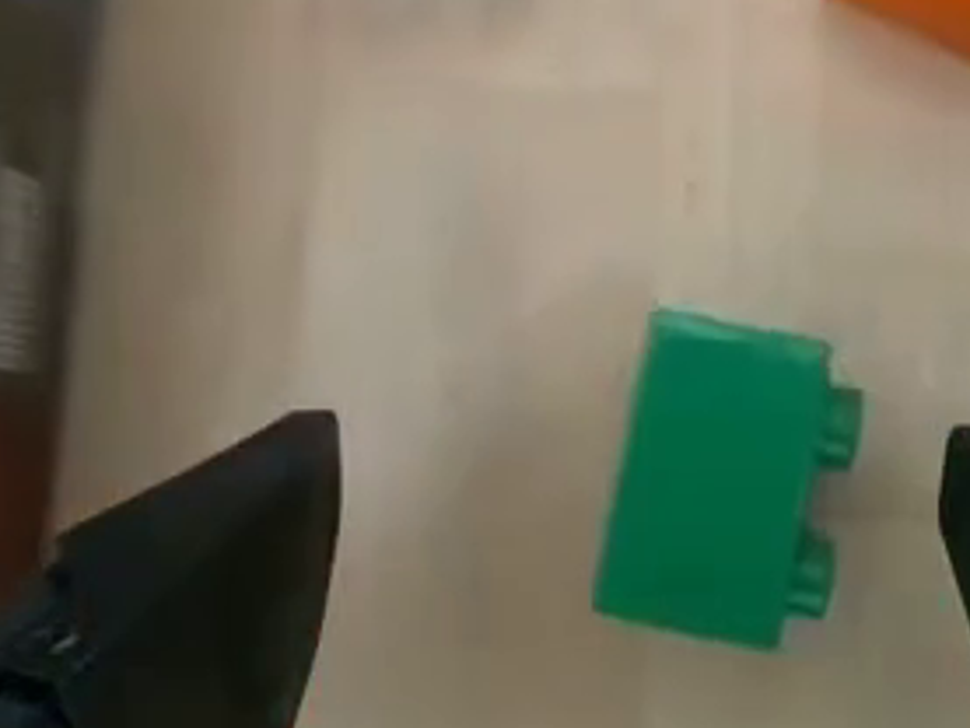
| the small green studded plastic brick @ (726, 481) size along longest axis (m) | 0.032 |
| the small green studded plastic brick @ (726, 481) real width (m) | 0.019 |
| range to the small green studded plastic brick @ (726, 481) (m) | 0.116 |
| sensor-to-pale wooden tabletop @ (442, 61) distance (m) | 0.158 |
